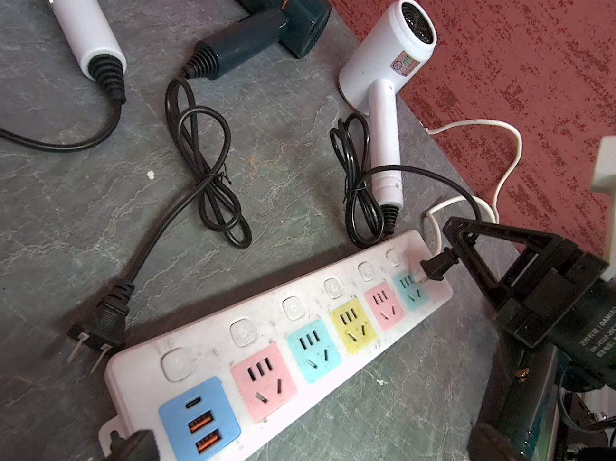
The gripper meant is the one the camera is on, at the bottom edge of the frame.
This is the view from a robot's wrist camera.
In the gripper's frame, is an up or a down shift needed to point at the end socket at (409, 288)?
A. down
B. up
A

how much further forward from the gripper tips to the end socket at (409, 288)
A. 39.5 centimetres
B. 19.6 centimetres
B

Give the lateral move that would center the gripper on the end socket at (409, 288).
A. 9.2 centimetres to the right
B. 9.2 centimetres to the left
A

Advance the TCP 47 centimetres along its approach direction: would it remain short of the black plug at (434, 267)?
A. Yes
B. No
B

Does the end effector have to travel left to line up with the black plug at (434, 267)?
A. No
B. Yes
A

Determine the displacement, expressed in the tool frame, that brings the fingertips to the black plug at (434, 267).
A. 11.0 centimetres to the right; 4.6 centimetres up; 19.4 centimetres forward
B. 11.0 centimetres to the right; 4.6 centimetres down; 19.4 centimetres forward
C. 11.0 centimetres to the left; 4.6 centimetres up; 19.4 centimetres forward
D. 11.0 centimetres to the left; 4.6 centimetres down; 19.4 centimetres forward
B

